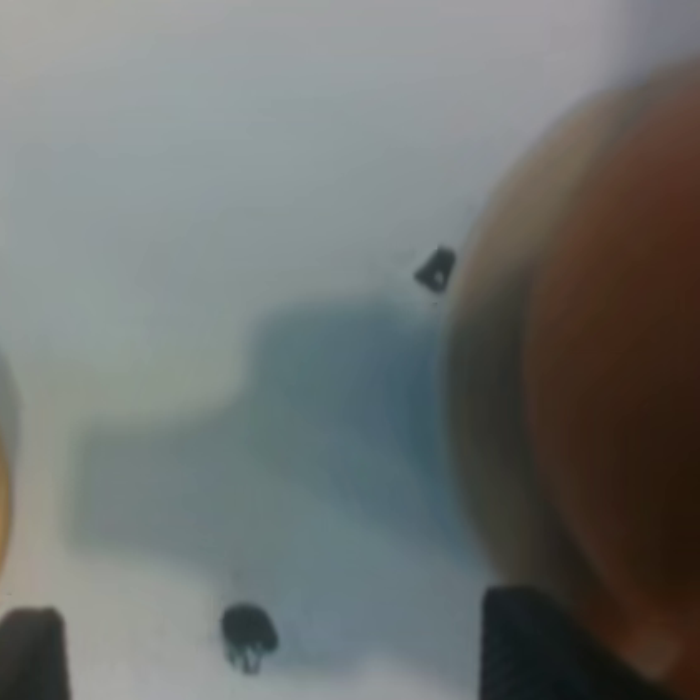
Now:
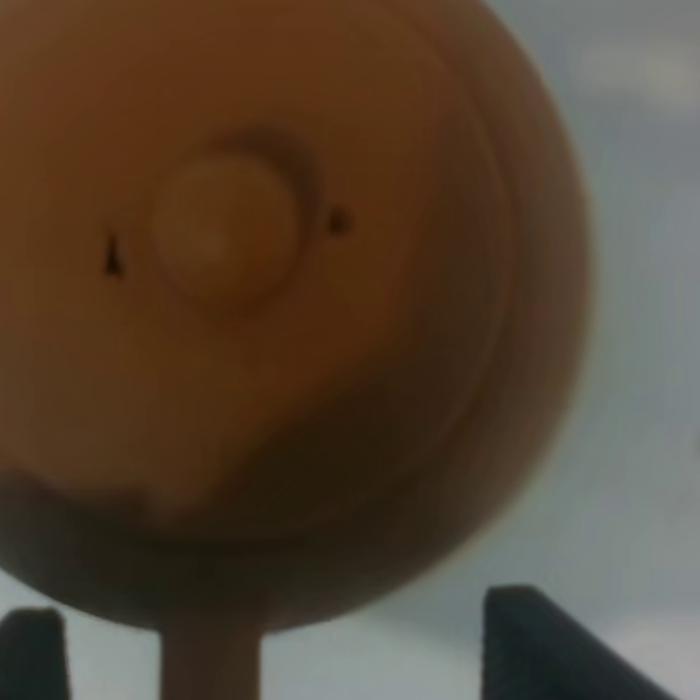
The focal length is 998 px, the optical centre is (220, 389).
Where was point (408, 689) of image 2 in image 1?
out of view
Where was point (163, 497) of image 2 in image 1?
out of view
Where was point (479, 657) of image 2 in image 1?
on the gripper
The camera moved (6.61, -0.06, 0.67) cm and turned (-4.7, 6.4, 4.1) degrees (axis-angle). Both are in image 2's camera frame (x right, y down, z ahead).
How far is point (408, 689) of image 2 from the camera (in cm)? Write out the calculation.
Match in image 1: out of view, so can't triangulate
Depth ~ 16.1 cm
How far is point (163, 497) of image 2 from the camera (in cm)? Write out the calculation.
Match in image 1: out of view, so can't triangulate
Depth ~ 13.3 cm
